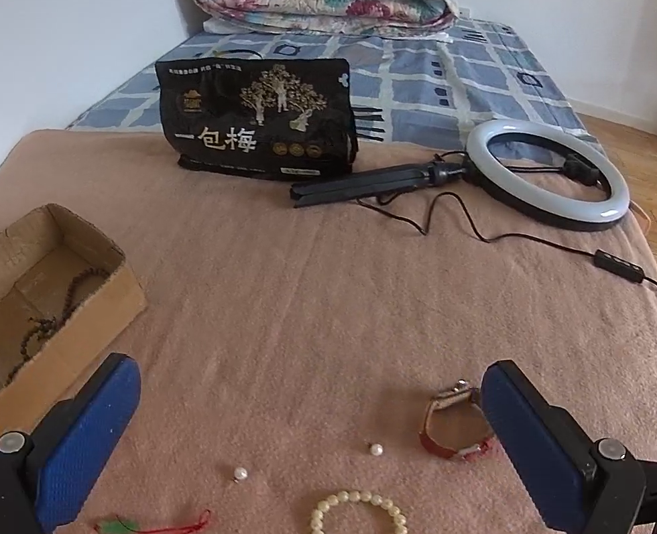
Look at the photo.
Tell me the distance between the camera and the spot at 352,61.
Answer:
82.7cm.
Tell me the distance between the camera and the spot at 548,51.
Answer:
127.8cm.
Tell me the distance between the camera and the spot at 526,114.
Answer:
68.2cm.
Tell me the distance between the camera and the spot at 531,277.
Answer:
38.8cm.
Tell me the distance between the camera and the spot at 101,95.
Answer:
75.1cm.
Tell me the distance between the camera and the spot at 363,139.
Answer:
58.3cm.
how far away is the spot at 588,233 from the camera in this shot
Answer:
43.1cm.
